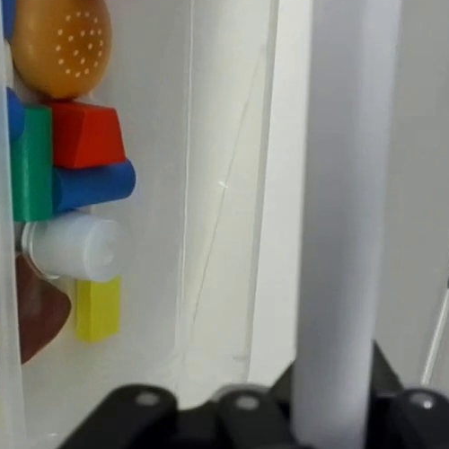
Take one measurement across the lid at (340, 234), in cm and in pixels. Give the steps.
Physical size ≈ 1.4 cm
Opposite edges: (302, 232), (383, 238)
Apparent size = √((383 - 302)² + (238 - 232)²) = 81 px
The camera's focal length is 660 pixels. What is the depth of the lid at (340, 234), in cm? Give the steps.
Depth = focal length · physical size / apparent size = 660 · 1.4 / 81 = 11.4 cm
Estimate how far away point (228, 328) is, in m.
0.627
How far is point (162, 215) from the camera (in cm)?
49.4
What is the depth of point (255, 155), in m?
0.587
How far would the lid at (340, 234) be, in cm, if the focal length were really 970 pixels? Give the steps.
Depth = focal length · physical size / apparent size = 970 · 1.4 / 81 = 16.8 cm
